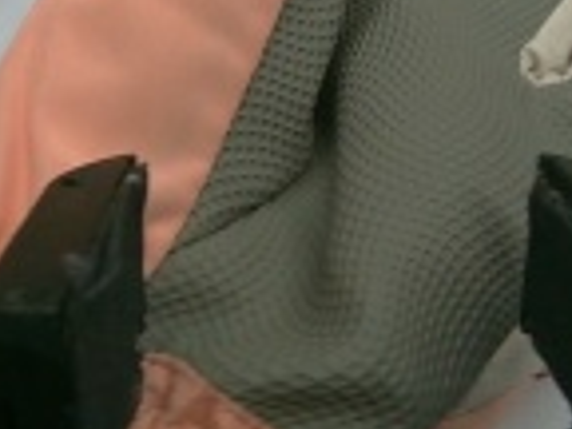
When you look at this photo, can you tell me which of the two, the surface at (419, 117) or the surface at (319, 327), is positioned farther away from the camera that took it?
The surface at (419, 117)
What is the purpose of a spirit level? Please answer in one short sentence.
A spirit level is used to check whether a surface is perfectly horizontal or vertical.
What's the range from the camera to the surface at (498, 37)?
Around 159 mm
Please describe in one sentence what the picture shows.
The picture shows a close view of a grey-green, waffle-textured cloth resting with peach-coloured fabric, with the dark jaws of a gripper at the left and right edges.
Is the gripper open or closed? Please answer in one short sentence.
The gripper is open.
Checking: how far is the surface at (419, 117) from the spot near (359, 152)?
Around 13 mm
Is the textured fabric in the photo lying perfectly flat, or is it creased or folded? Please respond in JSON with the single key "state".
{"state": "creased or folded"}
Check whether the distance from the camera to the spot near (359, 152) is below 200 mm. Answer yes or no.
Yes
